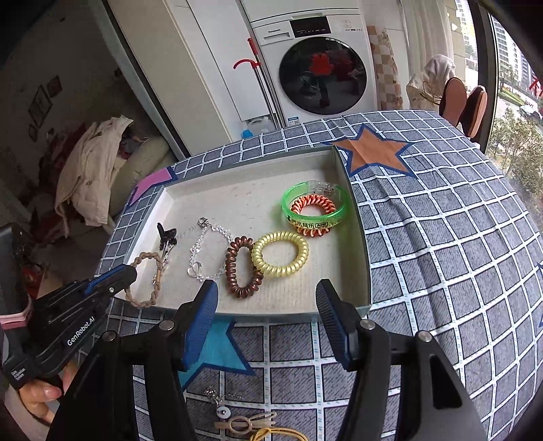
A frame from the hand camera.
### quick check: the surface at 425,341 or the shallow white tray @ 360,244 closer to cam? Answer in JSON.
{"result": "surface at 425,341"}

### Roughly how far is the cloth @ 441,271 from the surface at 156,177 in the actual scene in centimetres? Answer in JSON.
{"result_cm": 55.5}

### How far is the surface at 369,284 from me, looking through this camera in centimetres? Answer in JSON.
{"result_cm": 13.9}

### What is the depth value of the surface at 371,104 in centimetres? Answer in JSON.
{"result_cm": 97.3}

